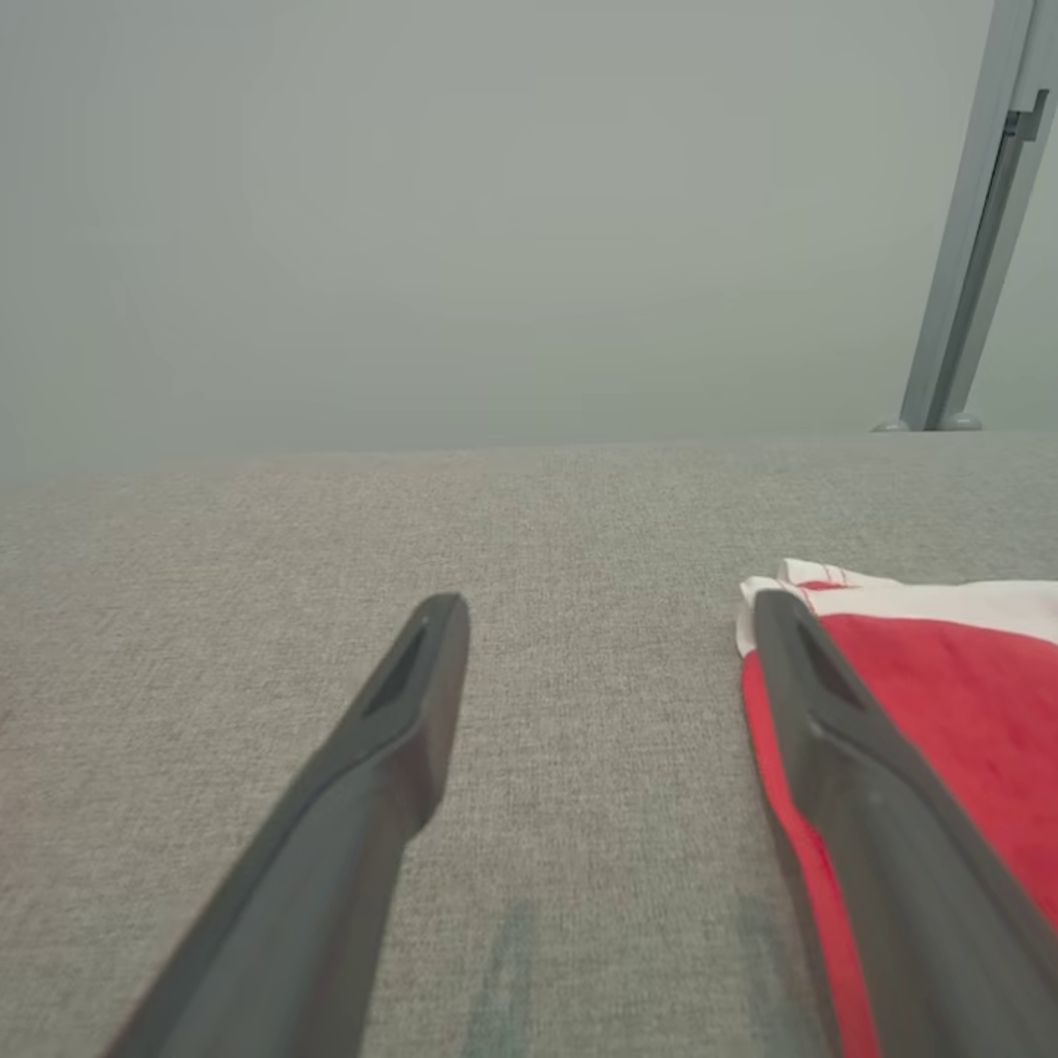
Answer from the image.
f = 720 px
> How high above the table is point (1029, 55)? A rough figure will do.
6 inches
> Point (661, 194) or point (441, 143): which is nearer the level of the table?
Point (661, 194)
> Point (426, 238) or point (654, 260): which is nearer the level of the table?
Point (654, 260)
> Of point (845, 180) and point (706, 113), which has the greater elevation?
Point (706, 113)
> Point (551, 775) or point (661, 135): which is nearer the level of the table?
Point (551, 775)
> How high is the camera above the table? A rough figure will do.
6 inches
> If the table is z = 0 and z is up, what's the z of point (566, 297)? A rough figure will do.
0 inches
